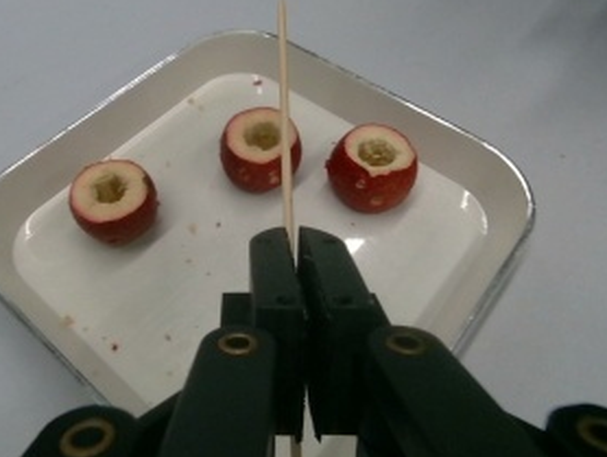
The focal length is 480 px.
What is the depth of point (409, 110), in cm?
18.1
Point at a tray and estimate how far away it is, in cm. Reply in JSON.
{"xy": [118, 305], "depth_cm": 15.6}
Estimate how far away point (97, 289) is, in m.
0.16
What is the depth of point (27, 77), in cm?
22.1
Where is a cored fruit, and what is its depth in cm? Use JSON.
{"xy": [372, 165], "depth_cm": 16.3}
